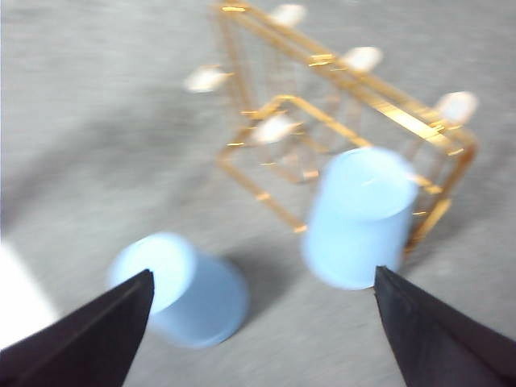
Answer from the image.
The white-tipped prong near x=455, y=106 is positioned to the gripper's right.
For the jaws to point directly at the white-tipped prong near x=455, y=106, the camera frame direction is up.
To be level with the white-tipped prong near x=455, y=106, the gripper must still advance 151 mm.
